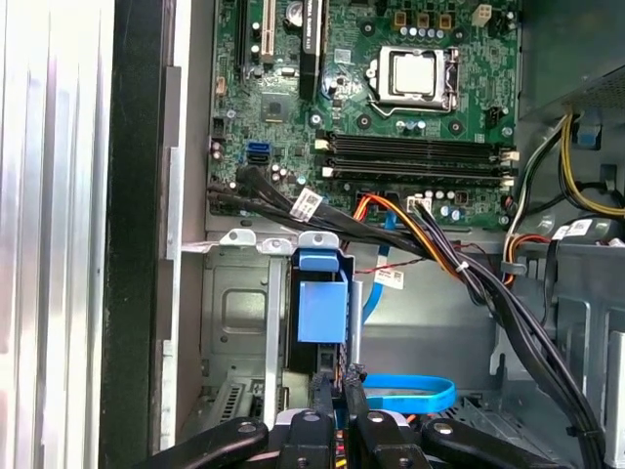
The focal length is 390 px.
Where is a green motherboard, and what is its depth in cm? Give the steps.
Pixel: (259, 105)
Edges: (213, 103), (514, 114)
Span in pixels = sqrt((514 - 213)^2 + (114 - 103)^2) = 301 px
Actual span ≈ 24.4 cm
Depth = focal length * actual span / span in pixels = 390 * 24.4 / 301 = 31.6 cm
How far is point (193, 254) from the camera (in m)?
0.28
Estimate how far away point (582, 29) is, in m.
0.26
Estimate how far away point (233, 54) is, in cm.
30.0
